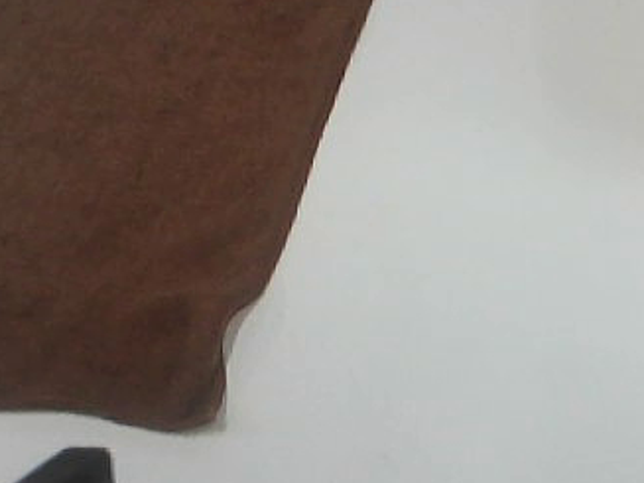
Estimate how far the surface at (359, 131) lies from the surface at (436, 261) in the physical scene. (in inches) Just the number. 3.7
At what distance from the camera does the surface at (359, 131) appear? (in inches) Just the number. 20.1
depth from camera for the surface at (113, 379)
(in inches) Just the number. 16.5
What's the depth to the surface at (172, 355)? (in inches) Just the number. 16.6
